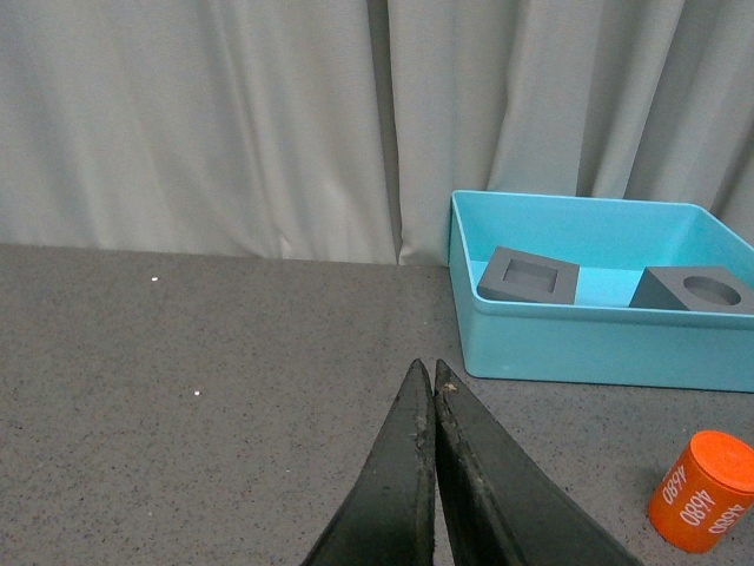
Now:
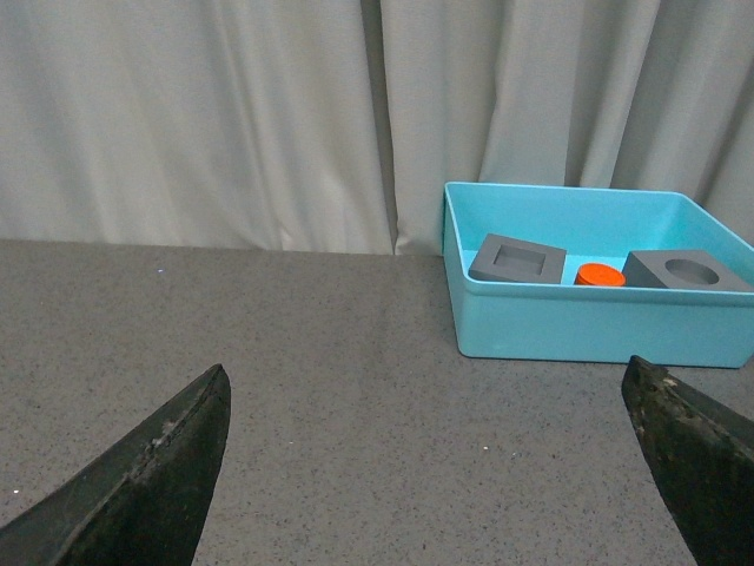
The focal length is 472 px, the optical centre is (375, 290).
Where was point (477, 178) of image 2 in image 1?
[486, 186]
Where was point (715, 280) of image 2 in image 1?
[737, 300]
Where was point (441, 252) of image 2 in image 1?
[446, 263]
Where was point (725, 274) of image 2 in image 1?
[746, 293]
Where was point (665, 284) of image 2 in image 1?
[684, 304]
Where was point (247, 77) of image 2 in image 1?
[247, 78]
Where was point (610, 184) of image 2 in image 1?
[625, 193]
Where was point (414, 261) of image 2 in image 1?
[418, 271]
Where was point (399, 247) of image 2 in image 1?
[403, 257]
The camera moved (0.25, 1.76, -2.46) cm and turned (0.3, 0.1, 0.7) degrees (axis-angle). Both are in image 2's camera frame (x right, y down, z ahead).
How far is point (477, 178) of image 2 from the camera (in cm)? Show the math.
Same point in image 1: (486, 186)
Lens distortion: small
Corrected for the turn = (486, 186) rotated by (-0.3, -0.1, -0.7) degrees = (484, 187)
Disparity in y = 187 - 178 = 9 px, too small to triangulate
Depth ~ 63.1 cm
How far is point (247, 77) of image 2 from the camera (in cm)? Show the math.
Same point in image 1: (247, 78)
Lens distortion: small
Corrected for the turn = (247, 78) rotated by (-0.3, -0.1, -0.7) degrees = (244, 82)
Disparity in y = 82 - 77 = 5 px, too small to triangulate
Depth ~ 54.6 cm
